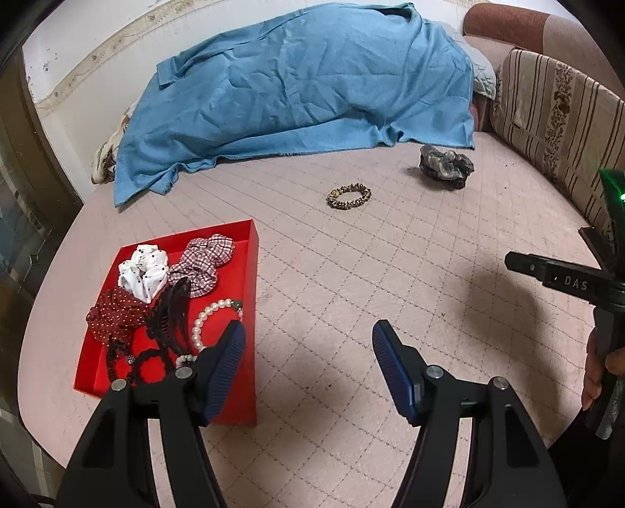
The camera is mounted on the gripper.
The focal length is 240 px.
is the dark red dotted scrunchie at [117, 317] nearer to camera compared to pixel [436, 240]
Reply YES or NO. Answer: YES
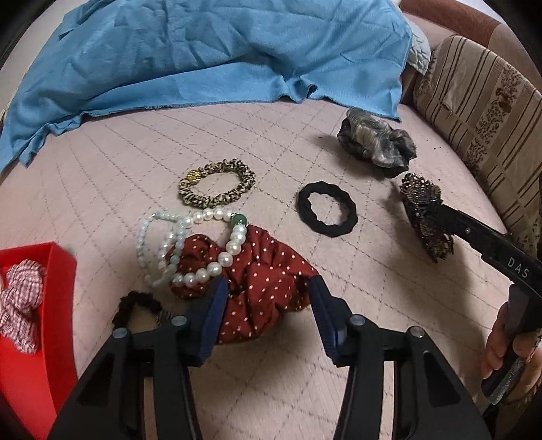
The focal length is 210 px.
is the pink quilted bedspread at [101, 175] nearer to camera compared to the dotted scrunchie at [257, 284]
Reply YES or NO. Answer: NO
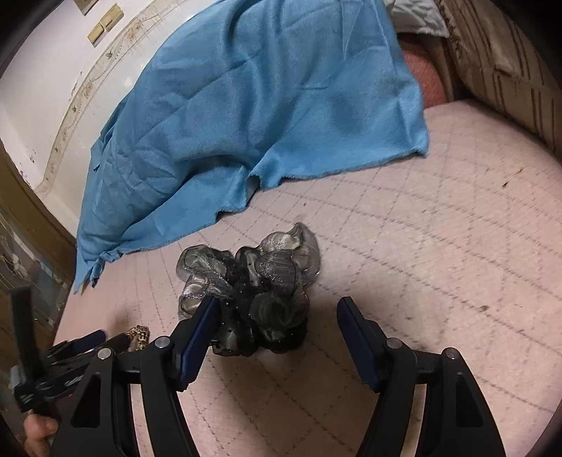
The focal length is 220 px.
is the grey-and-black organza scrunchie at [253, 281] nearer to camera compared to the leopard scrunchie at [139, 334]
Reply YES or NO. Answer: YES
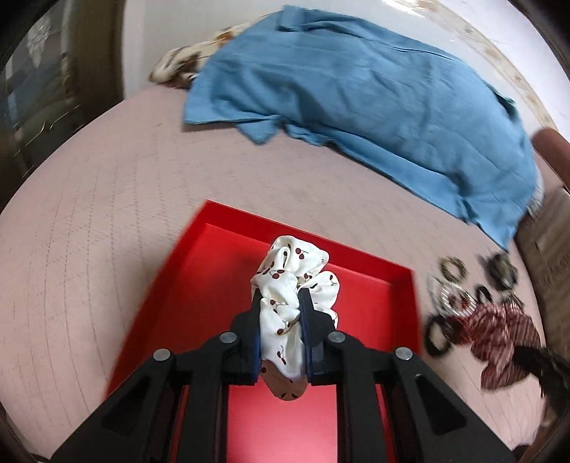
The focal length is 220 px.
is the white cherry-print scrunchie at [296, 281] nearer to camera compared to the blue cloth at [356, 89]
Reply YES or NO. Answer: YES
